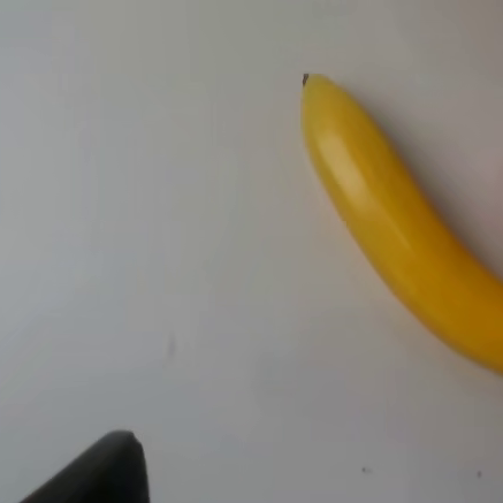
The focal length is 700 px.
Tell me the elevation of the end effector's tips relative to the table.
19 cm
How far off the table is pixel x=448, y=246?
4 cm
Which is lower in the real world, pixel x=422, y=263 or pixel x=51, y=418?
Pixel x=51, y=418
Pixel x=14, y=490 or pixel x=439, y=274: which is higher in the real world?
Pixel x=439, y=274
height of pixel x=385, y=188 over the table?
4 cm
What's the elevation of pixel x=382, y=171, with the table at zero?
4 cm
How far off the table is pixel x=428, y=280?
4 cm
